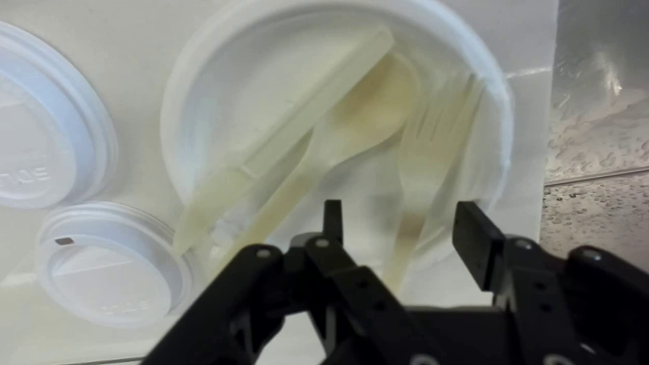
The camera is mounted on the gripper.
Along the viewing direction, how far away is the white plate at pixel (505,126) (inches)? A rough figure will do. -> 6 in
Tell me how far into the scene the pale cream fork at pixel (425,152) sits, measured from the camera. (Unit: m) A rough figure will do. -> 0.16 m
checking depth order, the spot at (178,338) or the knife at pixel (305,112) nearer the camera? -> the spot at (178,338)
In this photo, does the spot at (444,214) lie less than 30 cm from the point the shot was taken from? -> yep
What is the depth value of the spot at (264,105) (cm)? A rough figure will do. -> 16 cm
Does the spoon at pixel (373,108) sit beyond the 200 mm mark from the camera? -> nope
